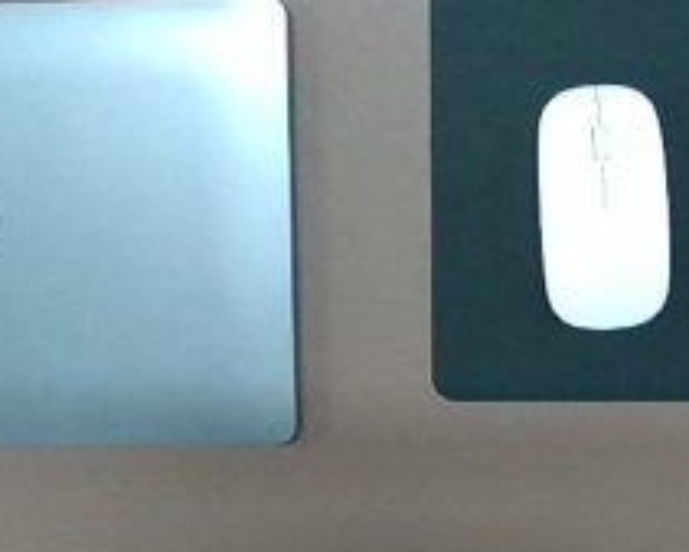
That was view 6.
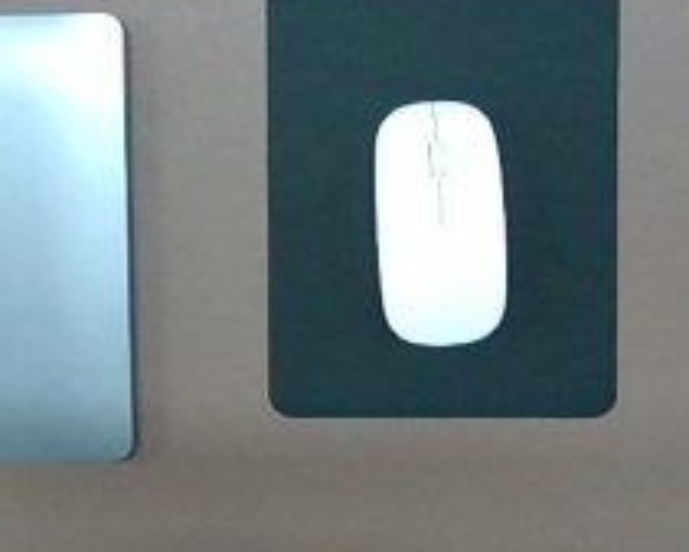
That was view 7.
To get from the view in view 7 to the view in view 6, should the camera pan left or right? left
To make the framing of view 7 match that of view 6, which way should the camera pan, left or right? left
